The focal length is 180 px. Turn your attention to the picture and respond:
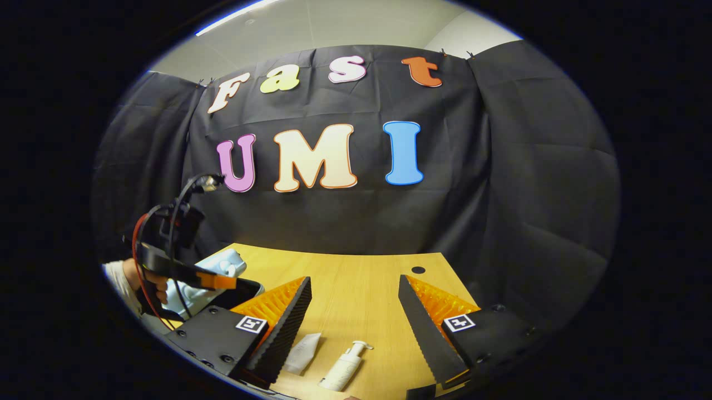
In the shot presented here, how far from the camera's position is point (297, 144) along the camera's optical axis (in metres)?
0.718

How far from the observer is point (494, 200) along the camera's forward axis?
67.7 cm

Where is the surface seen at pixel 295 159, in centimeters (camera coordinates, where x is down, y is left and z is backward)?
(-22.8, 26.2, -73.1)

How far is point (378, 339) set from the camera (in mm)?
302

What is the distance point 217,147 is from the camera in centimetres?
72.8

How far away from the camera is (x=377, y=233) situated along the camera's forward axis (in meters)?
0.792

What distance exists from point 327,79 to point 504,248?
1275 millimetres

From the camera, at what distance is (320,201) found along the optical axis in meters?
0.769

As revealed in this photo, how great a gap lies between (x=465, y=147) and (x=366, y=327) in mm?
858

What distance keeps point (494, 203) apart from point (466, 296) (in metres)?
0.549

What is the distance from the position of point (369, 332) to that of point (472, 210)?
74.1 cm

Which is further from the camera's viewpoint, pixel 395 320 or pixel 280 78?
pixel 280 78

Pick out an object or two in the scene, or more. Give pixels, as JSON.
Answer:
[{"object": "suitcase", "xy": [222, 265]}, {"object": "tube", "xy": [303, 350]}]

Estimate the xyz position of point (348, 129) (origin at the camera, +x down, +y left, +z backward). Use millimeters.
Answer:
(-367, 27, -697)

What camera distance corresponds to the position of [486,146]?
64.6 cm

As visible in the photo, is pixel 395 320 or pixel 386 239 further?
pixel 386 239

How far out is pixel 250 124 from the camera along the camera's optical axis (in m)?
0.711

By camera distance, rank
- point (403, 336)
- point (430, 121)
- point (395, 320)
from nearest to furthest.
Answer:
point (403, 336) → point (395, 320) → point (430, 121)
